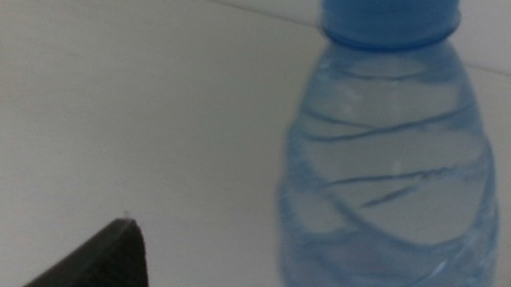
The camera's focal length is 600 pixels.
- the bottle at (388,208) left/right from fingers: 4 centimeters right
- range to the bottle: 30 centimeters
